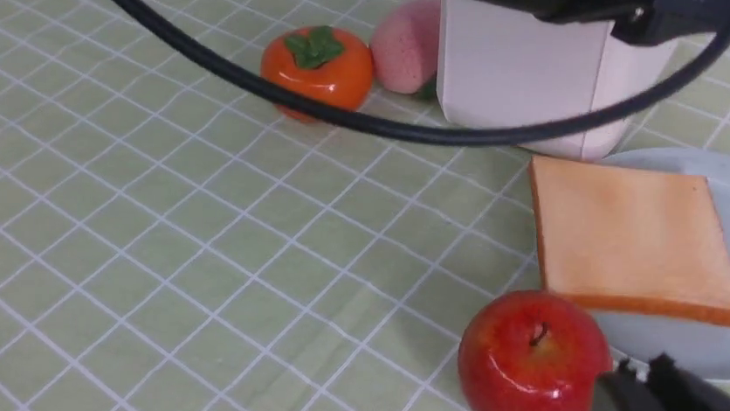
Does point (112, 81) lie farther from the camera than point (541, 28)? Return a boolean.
true
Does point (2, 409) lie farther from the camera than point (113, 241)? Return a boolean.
false
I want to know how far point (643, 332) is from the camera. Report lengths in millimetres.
489 mm
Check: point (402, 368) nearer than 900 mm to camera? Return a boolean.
true
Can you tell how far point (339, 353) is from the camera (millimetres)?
499 mm
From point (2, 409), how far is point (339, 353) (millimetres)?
218 mm
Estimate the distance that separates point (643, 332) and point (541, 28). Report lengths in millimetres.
197 mm
